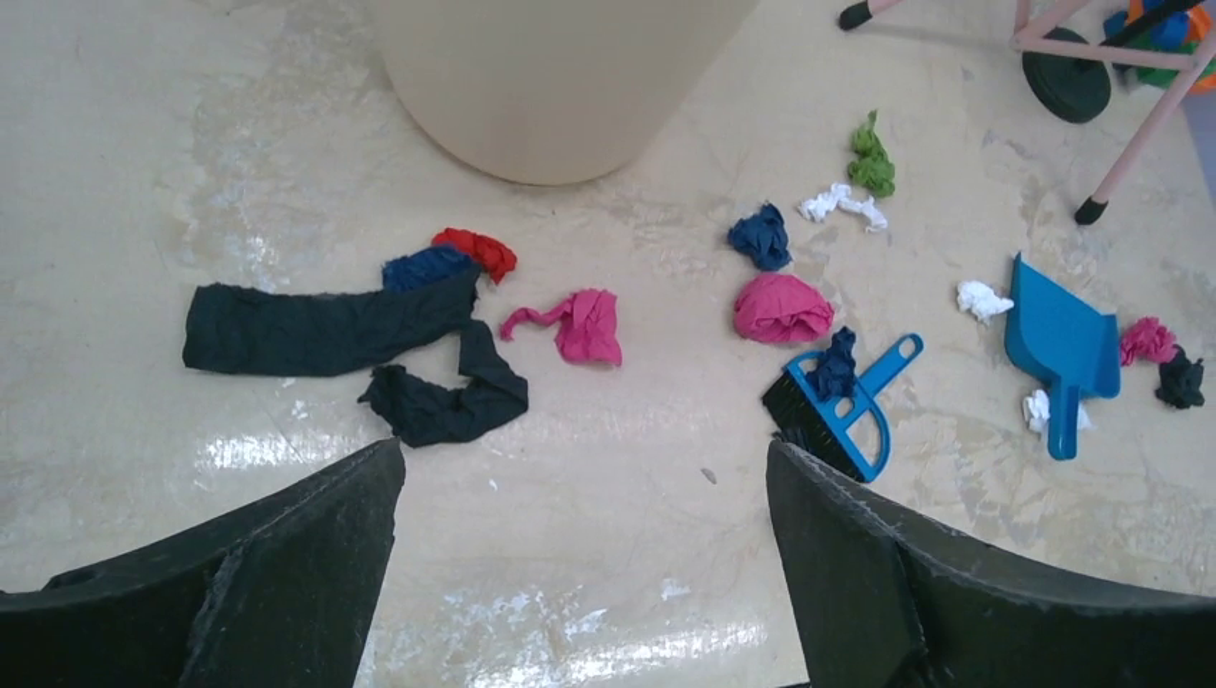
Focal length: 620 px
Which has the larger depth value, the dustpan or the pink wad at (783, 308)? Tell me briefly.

The dustpan is further.

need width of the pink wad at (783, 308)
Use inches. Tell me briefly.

Close to 2.0 inches.

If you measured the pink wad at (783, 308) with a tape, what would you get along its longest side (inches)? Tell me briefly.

2.7 inches.

